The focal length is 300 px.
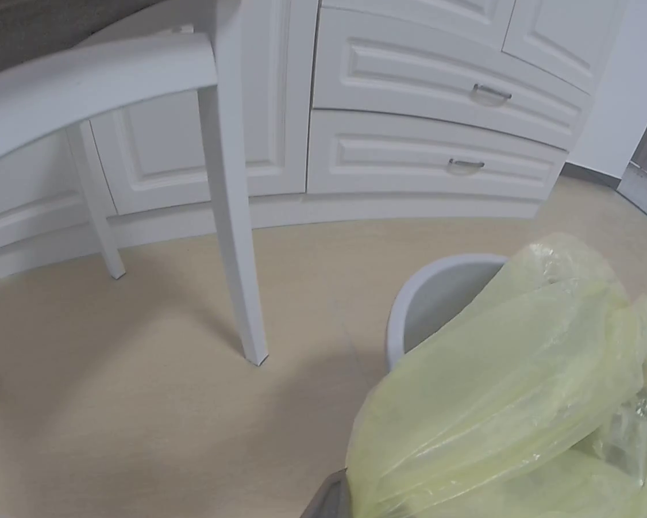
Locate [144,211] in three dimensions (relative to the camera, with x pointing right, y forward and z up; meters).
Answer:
(-0.375, 0.593, 0.112)

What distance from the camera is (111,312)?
0.48 metres

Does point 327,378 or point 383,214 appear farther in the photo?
point 383,214

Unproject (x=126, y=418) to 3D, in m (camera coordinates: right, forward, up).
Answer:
(-0.275, 0.327, -0.199)

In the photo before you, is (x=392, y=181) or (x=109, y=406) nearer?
(x=109, y=406)

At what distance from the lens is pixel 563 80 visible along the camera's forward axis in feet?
1.93

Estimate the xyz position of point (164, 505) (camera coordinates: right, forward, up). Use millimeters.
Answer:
(-193, 245, -267)

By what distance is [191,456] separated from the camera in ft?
0.97

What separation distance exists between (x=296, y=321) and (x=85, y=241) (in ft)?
1.73

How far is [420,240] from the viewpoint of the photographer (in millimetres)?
705

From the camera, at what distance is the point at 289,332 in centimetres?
46.2

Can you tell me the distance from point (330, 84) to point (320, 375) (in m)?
0.51

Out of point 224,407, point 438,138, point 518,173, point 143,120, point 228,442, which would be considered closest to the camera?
point 228,442

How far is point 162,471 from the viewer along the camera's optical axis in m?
0.28

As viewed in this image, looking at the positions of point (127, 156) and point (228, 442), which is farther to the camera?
point (127, 156)

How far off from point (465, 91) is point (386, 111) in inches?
7.40

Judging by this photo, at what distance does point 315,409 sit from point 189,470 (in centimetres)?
17.8

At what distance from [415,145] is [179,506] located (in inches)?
30.05

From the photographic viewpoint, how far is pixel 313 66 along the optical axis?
513mm

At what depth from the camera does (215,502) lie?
0.26m

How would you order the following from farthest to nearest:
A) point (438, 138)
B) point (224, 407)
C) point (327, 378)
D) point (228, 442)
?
point (438, 138) → point (327, 378) → point (224, 407) → point (228, 442)

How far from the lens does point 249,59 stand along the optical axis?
47.7 centimetres

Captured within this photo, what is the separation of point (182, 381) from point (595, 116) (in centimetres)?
221.9
